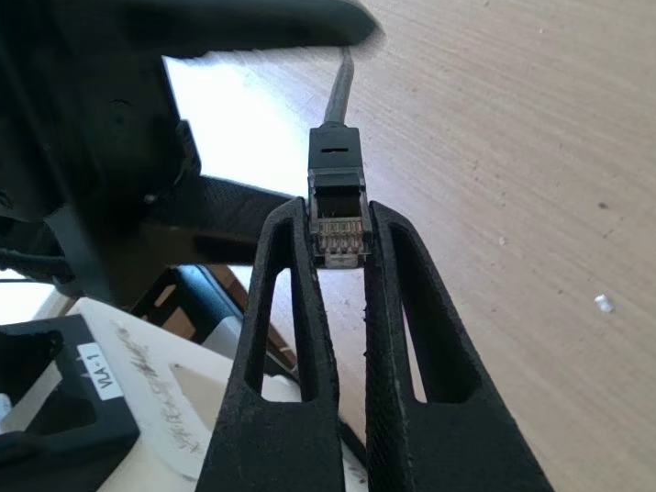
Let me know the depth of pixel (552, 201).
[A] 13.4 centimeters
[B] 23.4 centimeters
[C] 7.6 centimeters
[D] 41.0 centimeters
D
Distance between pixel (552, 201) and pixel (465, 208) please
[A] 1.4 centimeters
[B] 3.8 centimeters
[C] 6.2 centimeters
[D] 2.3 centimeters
C
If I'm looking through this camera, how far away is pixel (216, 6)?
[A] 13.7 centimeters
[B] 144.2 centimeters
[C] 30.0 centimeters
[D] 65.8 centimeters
A
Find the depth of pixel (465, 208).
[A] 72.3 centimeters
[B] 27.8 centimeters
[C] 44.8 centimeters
C
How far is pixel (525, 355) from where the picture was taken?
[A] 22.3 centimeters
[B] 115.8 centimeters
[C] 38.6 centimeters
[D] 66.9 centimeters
C
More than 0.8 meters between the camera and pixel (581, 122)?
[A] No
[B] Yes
A
